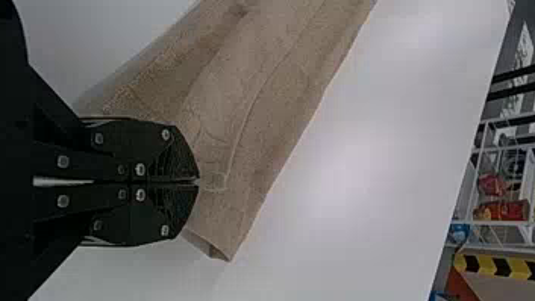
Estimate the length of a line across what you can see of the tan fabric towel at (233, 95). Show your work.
Real size ≈ 15.6 cm
Edges: (148, 48), (301, 132)
Apparent size = √((301 - 148)² + (132 - 48)²) = 175 px
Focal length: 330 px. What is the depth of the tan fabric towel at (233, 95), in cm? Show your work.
Depth = focal length × real size / apparent size = 330 × 15.6 / 175 = 29.4 cm
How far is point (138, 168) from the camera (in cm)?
16.5
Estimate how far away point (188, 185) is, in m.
0.200
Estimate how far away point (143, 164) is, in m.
0.168
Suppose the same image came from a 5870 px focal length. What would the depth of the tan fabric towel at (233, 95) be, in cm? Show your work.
Depth = focal length × real size / apparent size = 5870 × 15.6 / 175 = 523.3 cm
